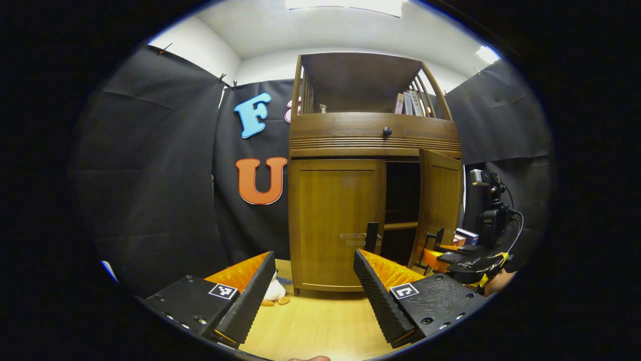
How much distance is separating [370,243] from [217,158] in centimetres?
95.0

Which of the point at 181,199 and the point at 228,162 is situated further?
the point at 228,162

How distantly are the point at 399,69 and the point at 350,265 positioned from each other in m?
0.99

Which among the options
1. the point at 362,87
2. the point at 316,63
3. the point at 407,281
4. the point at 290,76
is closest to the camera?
the point at 407,281

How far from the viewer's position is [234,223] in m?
0.89

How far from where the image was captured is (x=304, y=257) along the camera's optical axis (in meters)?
0.45

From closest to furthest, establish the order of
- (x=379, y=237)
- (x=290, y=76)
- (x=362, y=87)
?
(x=379, y=237) → (x=362, y=87) → (x=290, y=76)

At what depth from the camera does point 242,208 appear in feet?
2.86

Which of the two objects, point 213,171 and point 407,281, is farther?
point 213,171

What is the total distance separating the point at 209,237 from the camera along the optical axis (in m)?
0.70

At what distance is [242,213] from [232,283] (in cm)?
89.8

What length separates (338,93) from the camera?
32.55 inches

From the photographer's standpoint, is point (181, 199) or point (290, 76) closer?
point (181, 199)

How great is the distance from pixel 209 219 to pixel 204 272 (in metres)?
0.37

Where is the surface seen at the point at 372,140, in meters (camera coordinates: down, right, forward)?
(-0.130, 0.149, 0.413)

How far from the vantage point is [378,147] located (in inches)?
16.12

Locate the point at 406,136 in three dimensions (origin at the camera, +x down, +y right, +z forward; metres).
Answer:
(-0.150, 0.254, 0.398)

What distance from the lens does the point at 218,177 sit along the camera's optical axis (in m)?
0.83

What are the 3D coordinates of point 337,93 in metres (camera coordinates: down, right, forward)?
(-0.604, 0.112, 0.823)

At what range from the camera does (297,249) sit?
0.45 meters

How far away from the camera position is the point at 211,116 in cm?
74.9

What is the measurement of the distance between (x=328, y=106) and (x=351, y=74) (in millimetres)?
268

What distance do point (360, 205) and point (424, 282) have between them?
36.8 cm
